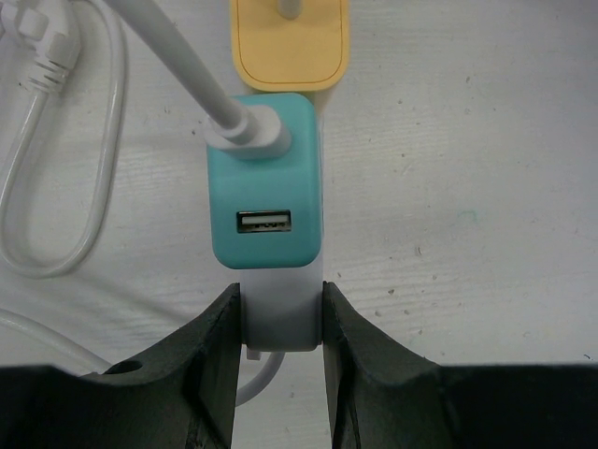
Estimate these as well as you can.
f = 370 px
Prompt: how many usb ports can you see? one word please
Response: one

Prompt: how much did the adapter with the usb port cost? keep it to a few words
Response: can't tell from the photo

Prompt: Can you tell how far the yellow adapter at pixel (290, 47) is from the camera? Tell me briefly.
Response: 11.4 cm or so.

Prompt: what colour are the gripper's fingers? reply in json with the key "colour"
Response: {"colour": "black"}

